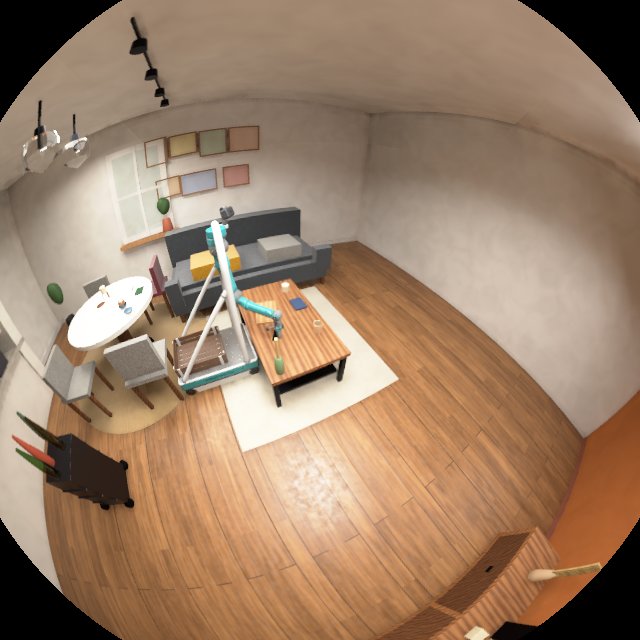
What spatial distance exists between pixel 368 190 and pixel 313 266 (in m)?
2.467

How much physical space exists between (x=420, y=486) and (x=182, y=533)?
76.36 inches

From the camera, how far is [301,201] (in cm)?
387.2

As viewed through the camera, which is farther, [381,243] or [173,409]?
[381,243]

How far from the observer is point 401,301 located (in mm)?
3286

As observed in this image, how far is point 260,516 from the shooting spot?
1.188m

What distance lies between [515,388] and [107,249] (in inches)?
252.76

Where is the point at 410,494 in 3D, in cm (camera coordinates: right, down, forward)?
(72.3, 139.4, 133.4)

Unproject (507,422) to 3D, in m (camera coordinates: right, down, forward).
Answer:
(2.083, 1.138, 1.726)

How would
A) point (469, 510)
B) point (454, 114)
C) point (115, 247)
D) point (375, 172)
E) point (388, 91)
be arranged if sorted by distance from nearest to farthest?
point (469, 510)
point (388, 91)
point (454, 114)
point (115, 247)
point (375, 172)

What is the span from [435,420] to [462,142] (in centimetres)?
359.4

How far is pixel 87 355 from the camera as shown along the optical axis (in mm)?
2017

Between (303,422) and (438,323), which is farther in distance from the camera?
(438,323)

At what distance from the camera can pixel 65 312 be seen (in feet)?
7.840

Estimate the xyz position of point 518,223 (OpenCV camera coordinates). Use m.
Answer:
(2.496, -1.214, 1.890)

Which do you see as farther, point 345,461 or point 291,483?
point 345,461

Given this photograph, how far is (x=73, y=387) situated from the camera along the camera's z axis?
1203mm

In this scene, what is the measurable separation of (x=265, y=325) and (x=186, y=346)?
910 millimetres

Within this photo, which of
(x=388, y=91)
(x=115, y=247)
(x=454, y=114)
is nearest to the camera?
(x=388, y=91)

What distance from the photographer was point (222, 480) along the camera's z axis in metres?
1.366

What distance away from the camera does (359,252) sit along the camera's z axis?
4.544 metres

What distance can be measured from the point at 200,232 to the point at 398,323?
311.9 cm

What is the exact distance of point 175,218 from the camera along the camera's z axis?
9.587 feet
